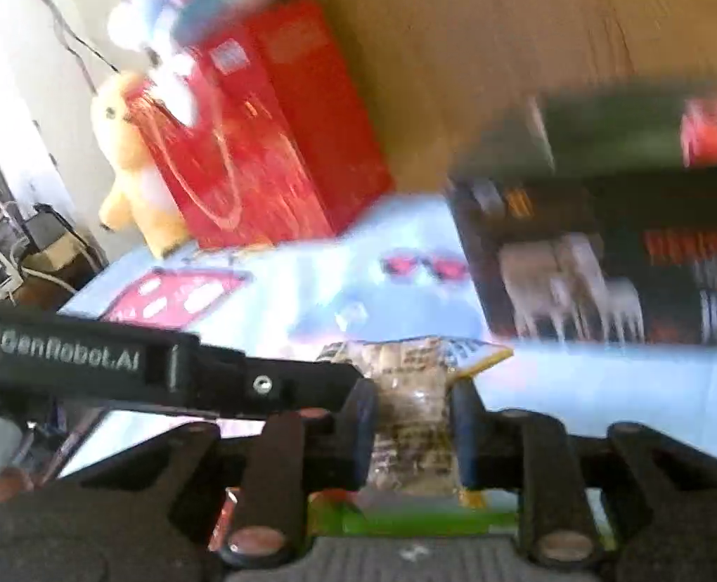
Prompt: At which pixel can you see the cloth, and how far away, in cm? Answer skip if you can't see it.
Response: column 635, row 378, 18.5cm

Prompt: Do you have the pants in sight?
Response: No

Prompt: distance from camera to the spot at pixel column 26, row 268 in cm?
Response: Around 70.8cm.

